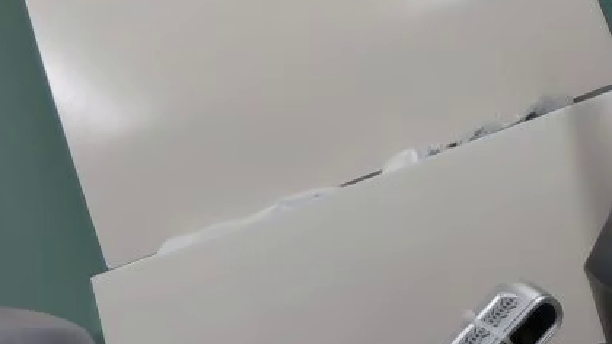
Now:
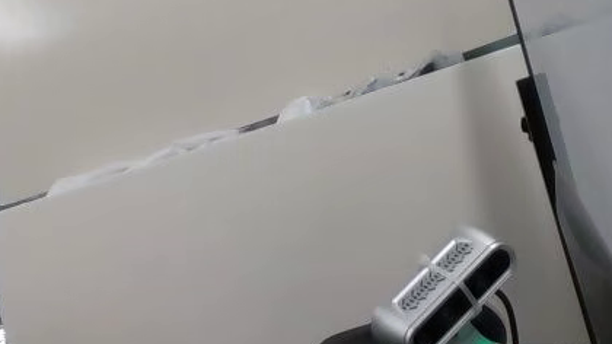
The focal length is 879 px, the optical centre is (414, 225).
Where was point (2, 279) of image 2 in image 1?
[115, 335]
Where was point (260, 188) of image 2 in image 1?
[369, 238]
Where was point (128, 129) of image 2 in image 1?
[234, 188]
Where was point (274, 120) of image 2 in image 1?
[378, 173]
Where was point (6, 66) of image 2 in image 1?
[117, 131]
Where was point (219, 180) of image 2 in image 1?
[328, 230]
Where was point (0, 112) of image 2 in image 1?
[110, 176]
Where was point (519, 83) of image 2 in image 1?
out of view
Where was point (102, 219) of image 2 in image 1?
[213, 273]
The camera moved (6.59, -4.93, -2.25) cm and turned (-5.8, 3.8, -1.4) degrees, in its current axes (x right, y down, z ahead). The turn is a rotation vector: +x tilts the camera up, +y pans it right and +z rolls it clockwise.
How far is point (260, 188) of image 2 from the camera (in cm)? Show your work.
Match in image 1: (369, 238)
Lens distortion: small
Without the rotation = (369, 238) rotated by (5.8, -3.8, 1.4) degrees = (311, 147)
Parallax in x = 311 - 260 = 51 px
Pixels from centre = 311 - 414 = -103 px
Depth = (focal length * move right - pixels from centre * move ahead) / parallax = (879 * 6.59 - (-103) * (-2.25)) / 51 = (5792.61 - 231.75) / 51 = 5560.86 / 51 = 109.0 cm
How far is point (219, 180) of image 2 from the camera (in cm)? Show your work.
Match in image 1: (328, 230)
Lens distortion: small
Without the rotation = (328, 230) rotated by (5.8, -3.8, 1.4) degrees = (269, 138)
Parallax in x = 269 - 219 = 50 px
Pixels from centre = 269 - 414 = -145 px
Depth = (focal length * move right - pixels from centre * move ahead) / parallax = (879 * 6.59 - (-145) * (-2.25)) / 50 = (5792.61 - 326.25) / 50 = 5466.36 / 50 = 109.3 cm
